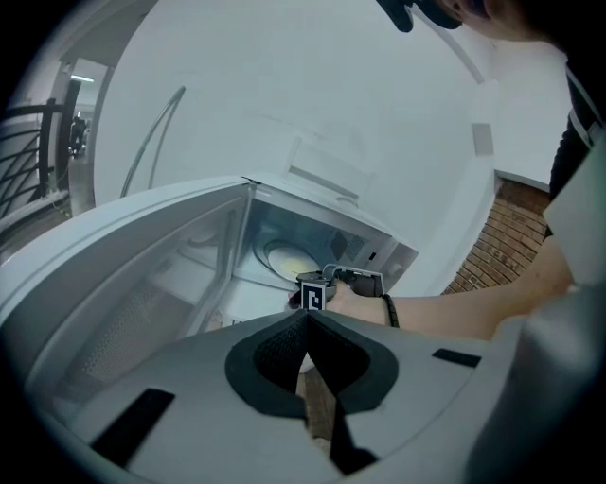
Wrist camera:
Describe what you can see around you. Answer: A white microwave stands open in front of a pale wall, with a round dish inside it. A person's arm reaches in from the right towards the microwave, and the dark-tipped jaws of the gripper are in the foreground. There is a patch of brickwork on the right and a dark railing on the far left.
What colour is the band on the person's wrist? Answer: The wristband is black.
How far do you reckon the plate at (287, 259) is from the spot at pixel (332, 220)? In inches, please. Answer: 8.8 inches
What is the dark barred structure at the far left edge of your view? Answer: A railing
